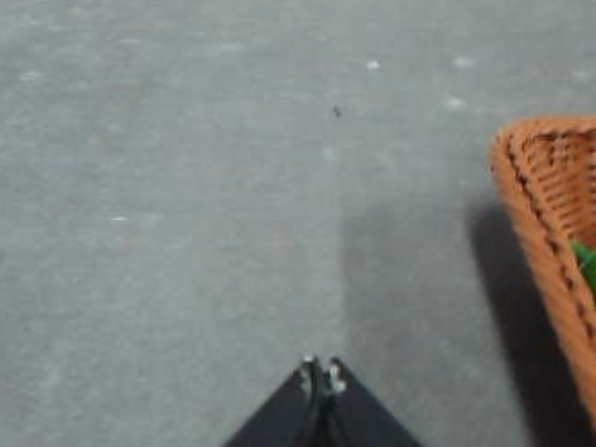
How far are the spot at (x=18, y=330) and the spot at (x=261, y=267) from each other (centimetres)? about 10.6 centimetres
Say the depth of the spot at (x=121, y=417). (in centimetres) about 29.6 centimetres
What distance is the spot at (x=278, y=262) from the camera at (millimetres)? about 377 millimetres
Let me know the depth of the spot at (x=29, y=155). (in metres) about 0.466 metres
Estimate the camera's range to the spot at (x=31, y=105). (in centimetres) about 52.4 centimetres
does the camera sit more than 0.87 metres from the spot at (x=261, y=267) no
